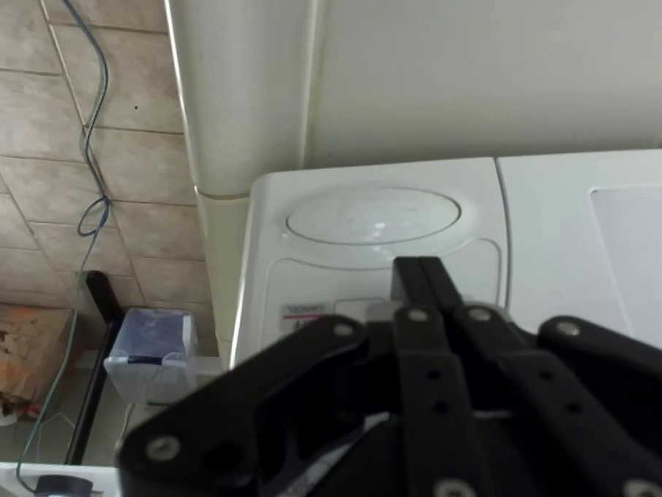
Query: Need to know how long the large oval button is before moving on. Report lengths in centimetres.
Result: around 6.5 cm
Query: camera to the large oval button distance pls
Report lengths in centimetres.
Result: around 19.7 cm
